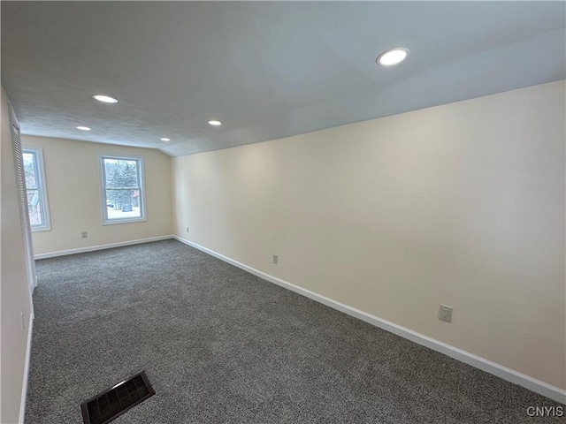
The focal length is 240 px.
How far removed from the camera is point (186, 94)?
2.05 meters

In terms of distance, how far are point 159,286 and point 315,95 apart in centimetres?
312

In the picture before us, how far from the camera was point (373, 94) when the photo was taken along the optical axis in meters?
1.96

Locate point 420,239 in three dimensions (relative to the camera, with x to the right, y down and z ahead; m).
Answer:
(1.20, 0.24, 2.09)

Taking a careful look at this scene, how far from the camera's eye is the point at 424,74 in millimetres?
1643

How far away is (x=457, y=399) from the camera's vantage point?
1608 millimetres

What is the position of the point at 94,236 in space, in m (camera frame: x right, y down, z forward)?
(-3.88, 0.50, 4.90)

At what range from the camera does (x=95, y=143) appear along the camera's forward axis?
472cm

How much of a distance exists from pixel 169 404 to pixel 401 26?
8.39 ft

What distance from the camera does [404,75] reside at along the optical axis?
65.9 inches

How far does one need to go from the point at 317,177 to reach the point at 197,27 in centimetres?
192

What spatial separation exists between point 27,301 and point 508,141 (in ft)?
13.9

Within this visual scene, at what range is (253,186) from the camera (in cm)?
366

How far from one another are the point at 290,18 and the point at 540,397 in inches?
110

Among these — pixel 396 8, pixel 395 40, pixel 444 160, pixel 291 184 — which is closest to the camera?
pixel 396 8

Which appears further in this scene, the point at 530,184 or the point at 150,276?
the point at 150,276

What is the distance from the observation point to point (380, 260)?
236 cm

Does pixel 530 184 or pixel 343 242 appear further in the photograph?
pixel 343 242

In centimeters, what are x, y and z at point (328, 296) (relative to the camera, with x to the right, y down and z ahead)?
(55, 101, 286)

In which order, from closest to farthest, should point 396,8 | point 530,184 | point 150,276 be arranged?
point 396,8, point 530,184, point 150,276

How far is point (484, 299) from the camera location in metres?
1.82

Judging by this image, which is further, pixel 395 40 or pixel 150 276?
pixel 150 276

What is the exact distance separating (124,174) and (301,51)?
5.30 m
